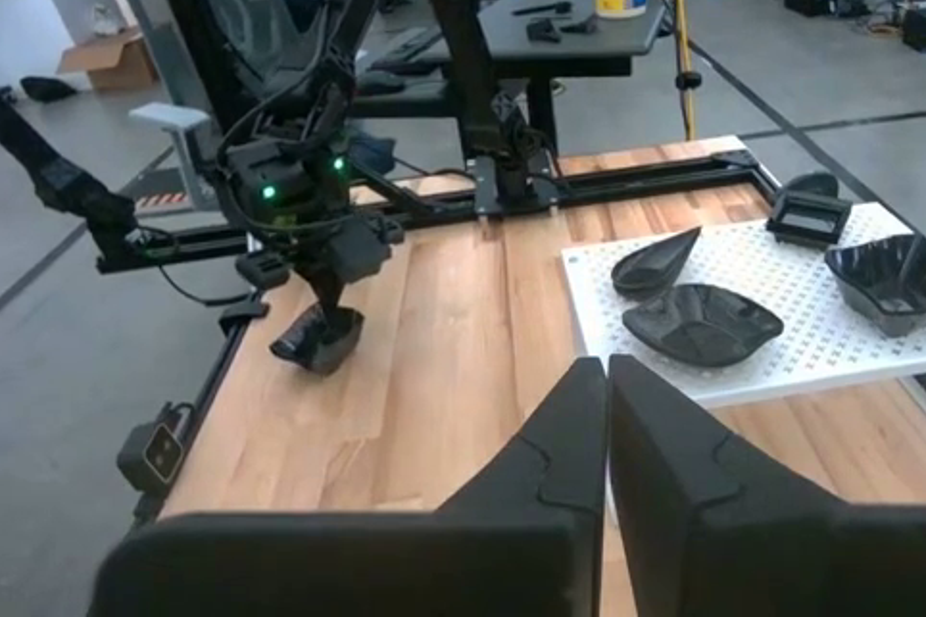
1. What depth would a depth sensor at the camera report for the white perforated board? [mm]
450 millimetres
2. Can you estimate how wide the glossy black teardrop plate located at 700,325 actually is? [mm]
88 millimetres
